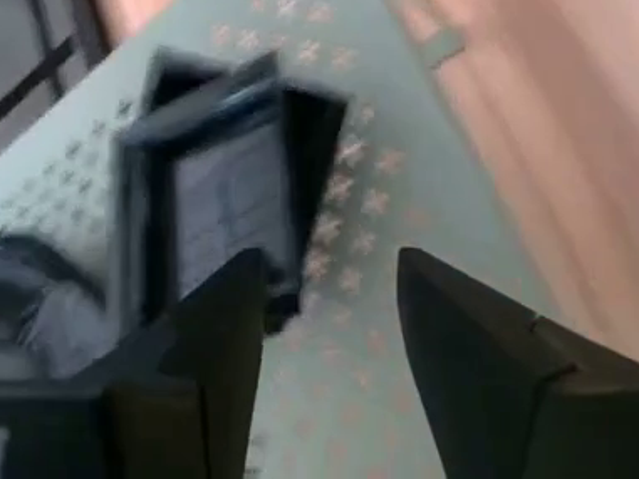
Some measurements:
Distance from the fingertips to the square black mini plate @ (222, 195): 4.4 centimeters.
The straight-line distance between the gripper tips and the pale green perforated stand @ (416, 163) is 4.3 centimeters.
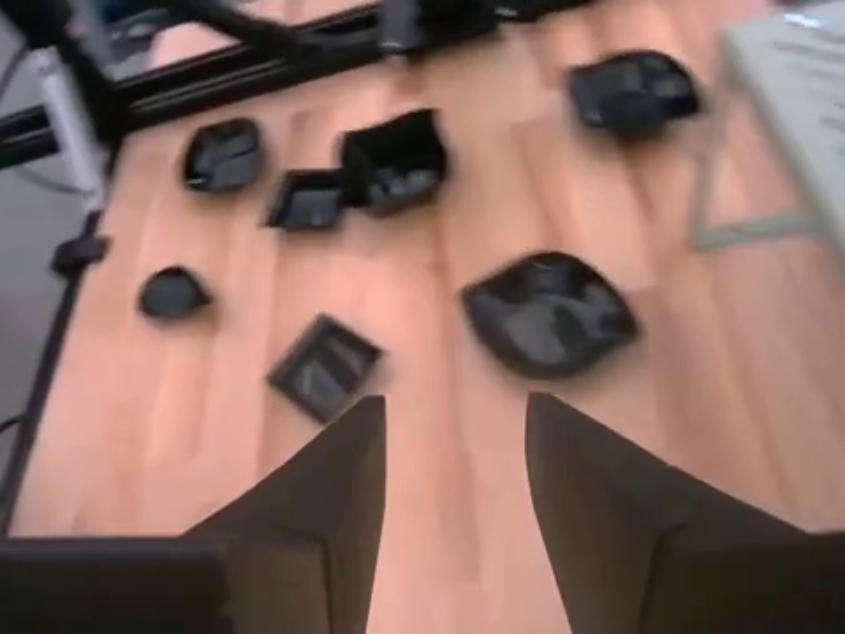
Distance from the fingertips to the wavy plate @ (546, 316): 24.7 centimeters.
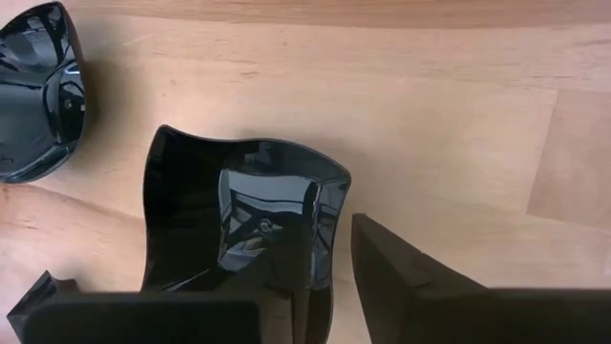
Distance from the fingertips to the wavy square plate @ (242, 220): 3.8 centimeters.
